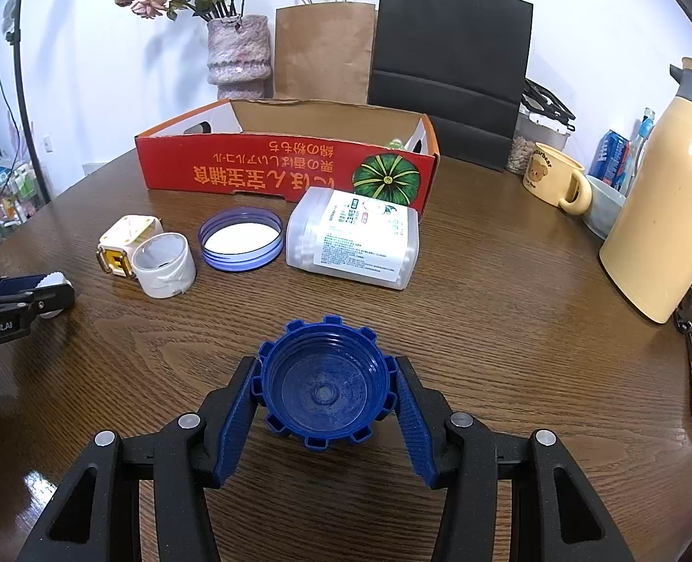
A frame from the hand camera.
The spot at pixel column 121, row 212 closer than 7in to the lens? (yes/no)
no

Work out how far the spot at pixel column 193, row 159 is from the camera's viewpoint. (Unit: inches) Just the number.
10.4

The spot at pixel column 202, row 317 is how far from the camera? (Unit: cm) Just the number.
17.3

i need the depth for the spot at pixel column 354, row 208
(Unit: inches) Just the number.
7.8

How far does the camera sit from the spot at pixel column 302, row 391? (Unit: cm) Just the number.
10.9

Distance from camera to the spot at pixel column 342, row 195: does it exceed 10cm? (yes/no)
yes

